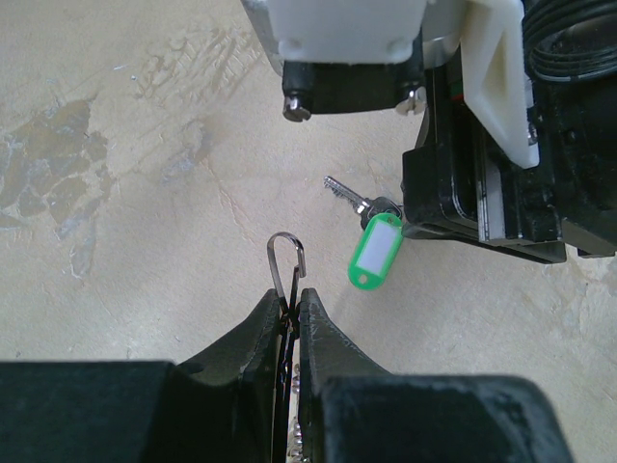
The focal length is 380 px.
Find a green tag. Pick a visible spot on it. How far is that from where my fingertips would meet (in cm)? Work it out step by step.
Where the fingertips would meet: at (292, 298), depth ≈ 14.8 cm
Green tag: at (382, 238), depth ≈ 22.5 cm
Ahead = object depth − fingertip depth = 22.5 − 14.8 = 7.7 cm
Right of the fingertips ≈ 4.9 cm
Down from the fingertips ≈ -2.2 cm
Distance = √(ahead² + right² + down²) = √(7.7² + 4.9² + (-2.2)²) = 9.4 cm
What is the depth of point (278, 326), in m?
0.106
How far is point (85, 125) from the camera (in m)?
0.239
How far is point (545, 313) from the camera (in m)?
0.222
